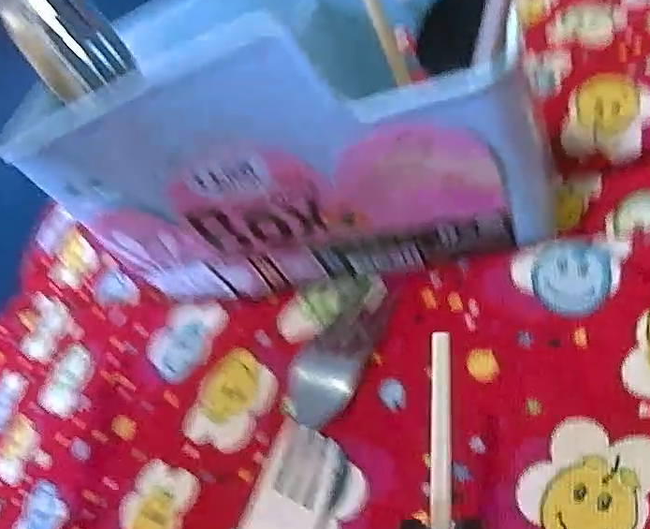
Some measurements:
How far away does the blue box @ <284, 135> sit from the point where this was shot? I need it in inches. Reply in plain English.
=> From where the picture was taken, the blue box @ <284, 135> is about 6.9in away.
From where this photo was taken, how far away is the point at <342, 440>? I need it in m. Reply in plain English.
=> In camera coordinates, the point at <342, 440> has a depth of 0.181m.
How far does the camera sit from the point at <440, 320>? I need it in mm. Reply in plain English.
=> The point at <440, 320> is at a depth of 189mm.
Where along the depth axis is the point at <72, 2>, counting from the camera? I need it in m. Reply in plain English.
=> From the lens, the point at <72, 2> is about 0.654m away.
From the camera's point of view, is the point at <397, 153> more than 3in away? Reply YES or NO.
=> YES
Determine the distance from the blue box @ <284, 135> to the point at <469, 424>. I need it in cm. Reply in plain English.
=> The blue box @ <284, 135> and the point at <469, 424> are 10.4cm apart.
